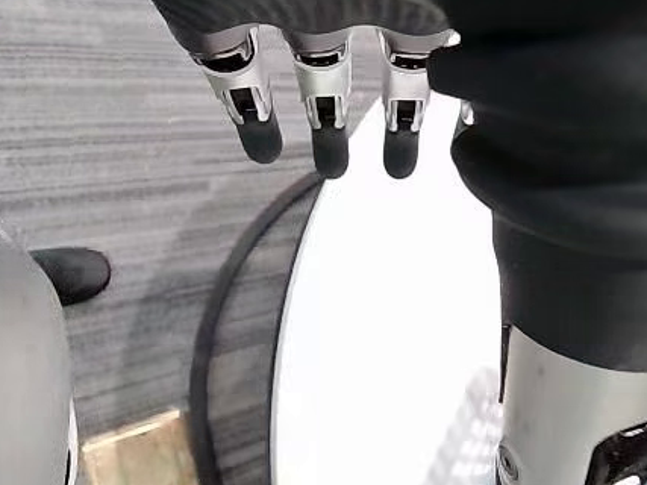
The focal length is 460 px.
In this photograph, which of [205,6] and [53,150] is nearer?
[205,6]

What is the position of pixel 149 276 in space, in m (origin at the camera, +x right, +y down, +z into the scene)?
(-0.215, 0.045, 0.604)

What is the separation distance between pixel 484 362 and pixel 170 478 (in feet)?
1.418

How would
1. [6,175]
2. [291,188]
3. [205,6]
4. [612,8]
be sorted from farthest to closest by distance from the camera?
[291,188] > [6,175] > [205,6] > [612,8]

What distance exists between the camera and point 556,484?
80 mm

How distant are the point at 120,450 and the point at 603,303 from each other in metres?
0.613

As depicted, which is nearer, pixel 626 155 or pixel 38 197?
pixel 626 155

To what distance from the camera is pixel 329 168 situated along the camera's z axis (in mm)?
208

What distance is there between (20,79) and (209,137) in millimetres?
216

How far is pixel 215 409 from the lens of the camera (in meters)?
0.593

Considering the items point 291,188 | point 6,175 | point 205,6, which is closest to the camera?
point 205,6

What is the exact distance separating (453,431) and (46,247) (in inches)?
19.94

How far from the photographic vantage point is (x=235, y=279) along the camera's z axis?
63.7 cm

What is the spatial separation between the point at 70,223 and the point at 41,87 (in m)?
0.170

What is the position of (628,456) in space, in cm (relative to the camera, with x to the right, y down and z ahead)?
(5.4, 3.8, 7.3)

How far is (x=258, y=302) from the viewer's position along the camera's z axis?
2.104 feet

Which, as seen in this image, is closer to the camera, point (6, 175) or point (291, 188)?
point (6, 175)

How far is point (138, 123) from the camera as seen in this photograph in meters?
0.646

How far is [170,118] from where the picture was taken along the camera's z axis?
66.2 centimetres

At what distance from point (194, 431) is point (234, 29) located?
0.567 metres

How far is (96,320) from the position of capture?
57.5 cm

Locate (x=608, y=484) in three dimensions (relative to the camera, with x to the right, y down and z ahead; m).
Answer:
(0.053, 0.045, 0.076)

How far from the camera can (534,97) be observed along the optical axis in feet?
0.183
